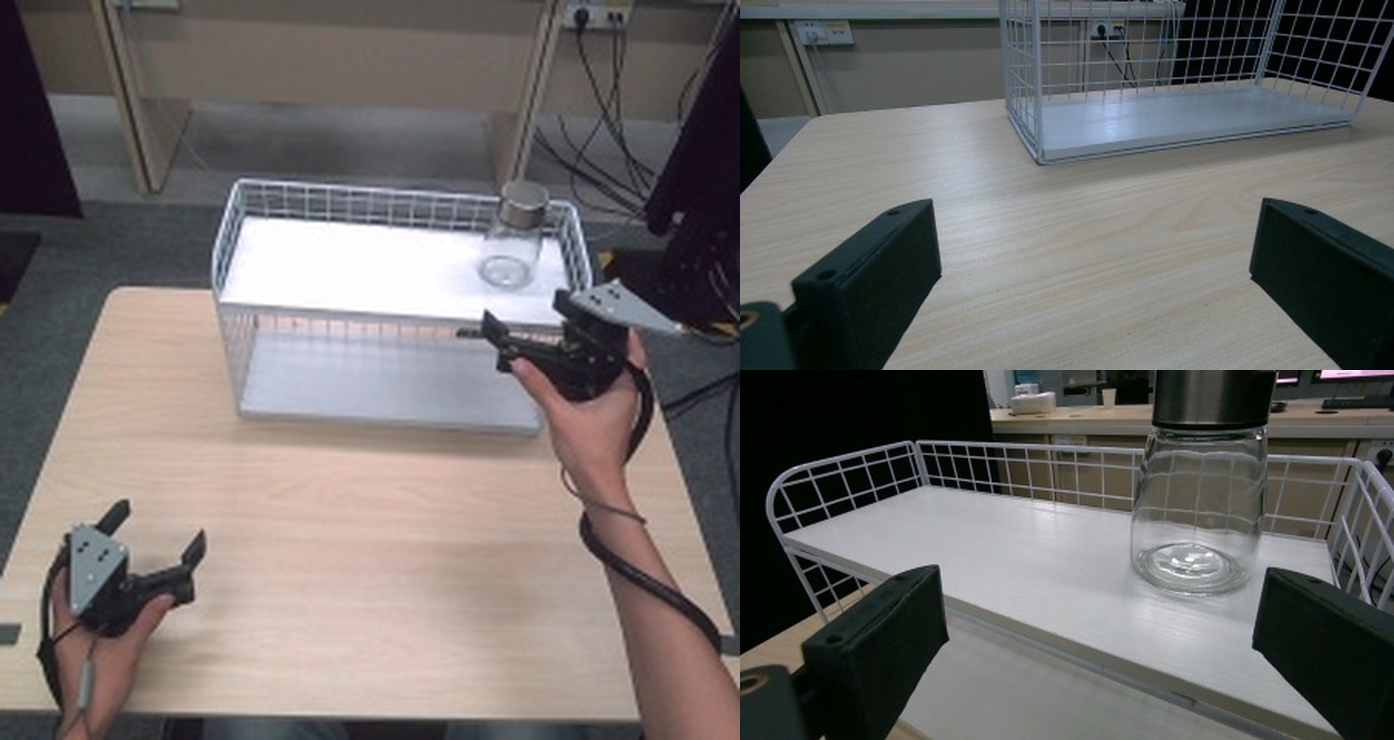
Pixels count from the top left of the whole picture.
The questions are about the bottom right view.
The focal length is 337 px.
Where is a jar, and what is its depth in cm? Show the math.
Position in the image: (1200, 501)
Opposite edges: (1138, 476), (1264, 488)
Size in pixels = sqrt((1264 - 1138)^2 + (488 - 476)^2) = 127 px
Physical size ≈ 5.8 cm
Depth = focal length * physical size / size in pixels = 337 * 5.8 / 127 = 15.4 cm
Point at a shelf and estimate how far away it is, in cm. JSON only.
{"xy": [995, 547], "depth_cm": 23.4}
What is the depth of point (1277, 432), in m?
1.161
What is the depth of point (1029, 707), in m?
0.335
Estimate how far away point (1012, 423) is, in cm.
166.8
